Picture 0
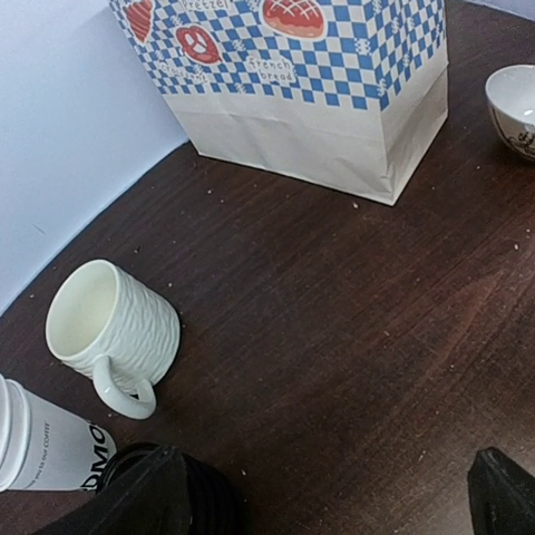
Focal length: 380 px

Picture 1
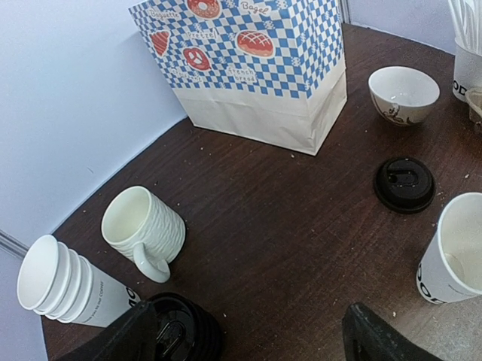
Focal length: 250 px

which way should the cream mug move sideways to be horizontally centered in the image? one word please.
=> right
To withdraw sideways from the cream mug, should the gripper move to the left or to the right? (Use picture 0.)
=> right
